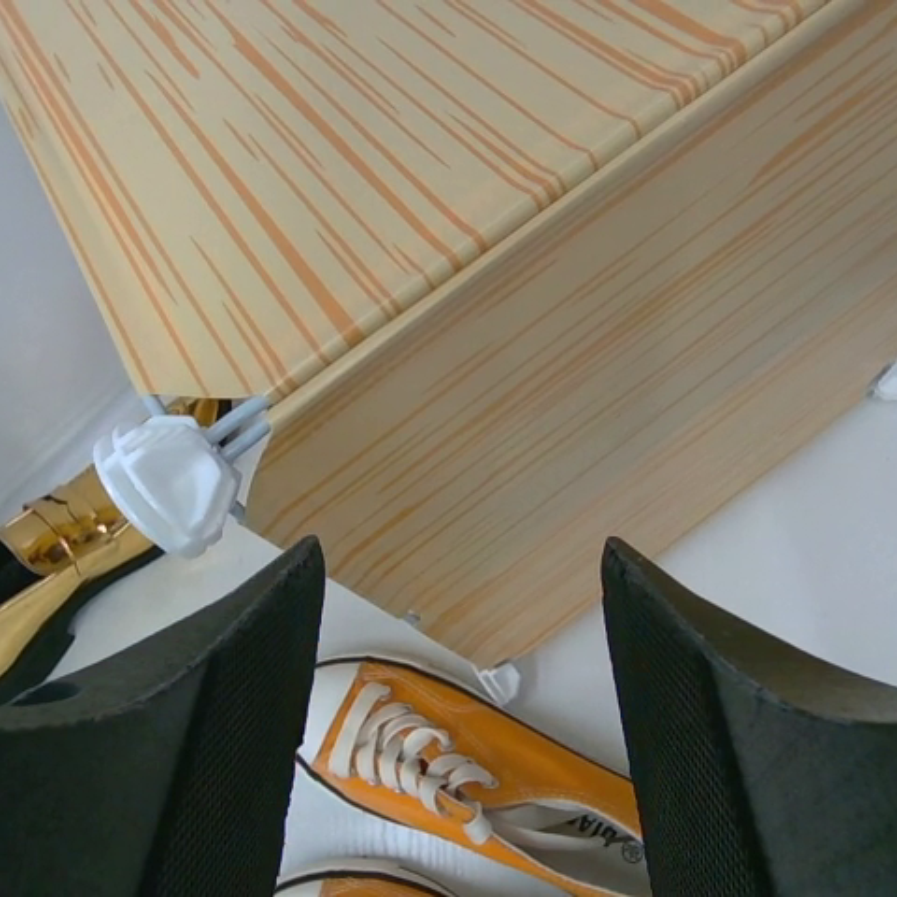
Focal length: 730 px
**Question:** If the image is read out row by row starting from the top, is the orange sneaker at (488, 787) reached after the white corner knob at (163, 483)?
**Answer:** Yes.

**Question:** Ranking the objects by how close they appear to the image's bottom edge, closest first, does the orange sneaker at (488, 787) rank above the white corner knob at (163, 483)?
**Answer:** Yes.

**Question:** Suppose the white corner knob at (163, 483) and the orange sneaker at (488, 787) swapped spots. In the image, which side of the white corner knob at (163, 483) would the orange sneaker at (488, 787) then be on: right or left?
**Answer:** Left.

**Question:** Reading the picture like a line of English text, which of the orange sneaker at (488, 787) or the white corner knob at (163, 483) would you reach last?
**Answer:** The orange sneaker.

